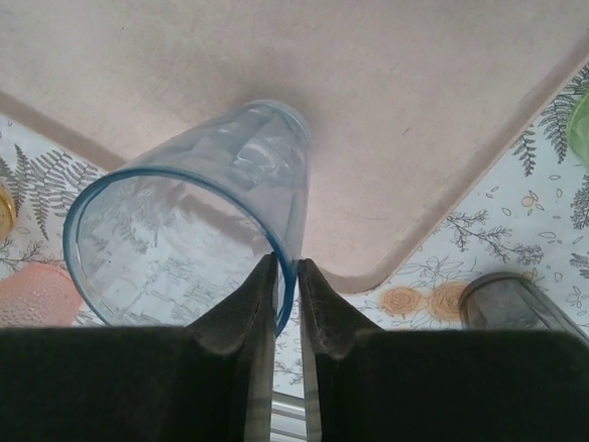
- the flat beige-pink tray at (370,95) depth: 9.3 in
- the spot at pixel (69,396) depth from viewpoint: 1.2 in
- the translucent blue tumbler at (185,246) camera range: 7.1 in
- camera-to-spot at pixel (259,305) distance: 3.8 in
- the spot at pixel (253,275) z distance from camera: 4.8 in
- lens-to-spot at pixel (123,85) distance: 9.7 in
